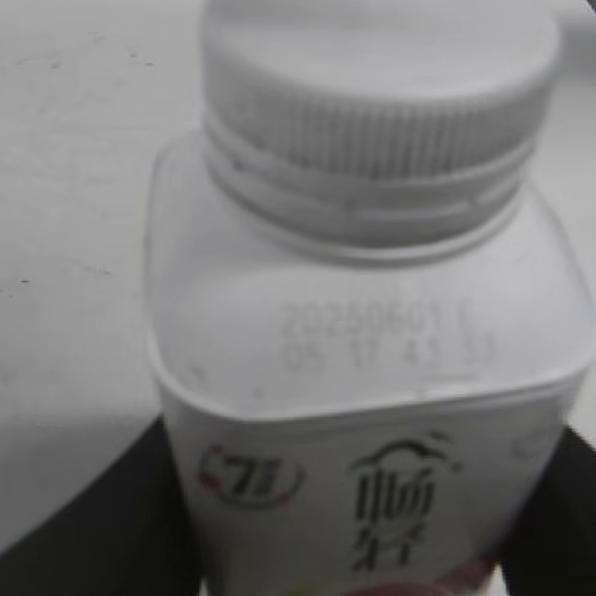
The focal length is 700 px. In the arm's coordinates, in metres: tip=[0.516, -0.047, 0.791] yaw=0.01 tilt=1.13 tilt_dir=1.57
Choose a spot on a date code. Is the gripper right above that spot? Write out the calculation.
Date code: pixel (370, 340)
Where the gripper would land: (340, 559)
Error right in the picture ≈ -0.002 m
Error up in the picture ≈ -0.015 m (measured in the arm's xy plane; from this camera angle, the point appears above the landing spot)
Picture right, in the arm's axes = (cos(yaw), sin(yaw)) = (cos(0.01), sin(0.01)) = (1.000, 0.010)
Picture up, in the arm's axes = (-sin(yaw), cos(yaw)) = (-0.010, 1.000)
Move = error right * picture right + error up * picture up = -0.002 * (1.000, 0.010) + (-0.015) * (-0.010, 1.000) = (-0.002, -0.015) m
New position = tip + move = (0.516, -0.047) + (-0.002, -0.015) = (0.514, -0.062) m
Distance to move = sqrt((-0.002)^2 + (-0.015)^2) = 0.015 m
Lined up (within 0.02 m)? 0.015 < 0.02, so yes
